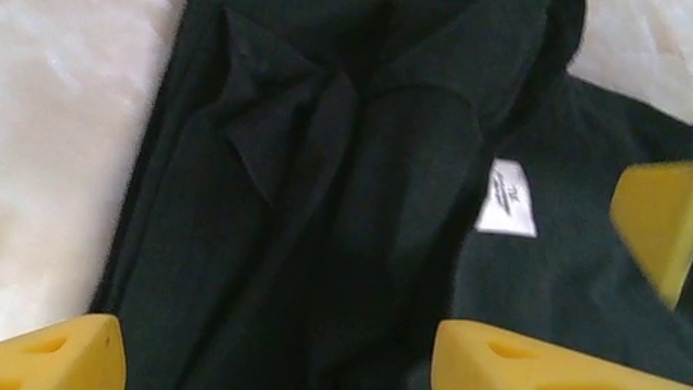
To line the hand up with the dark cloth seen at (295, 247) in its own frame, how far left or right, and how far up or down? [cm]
right 0.6 cm, down 5.3 cm

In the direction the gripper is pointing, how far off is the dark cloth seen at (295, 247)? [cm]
9.6 cm

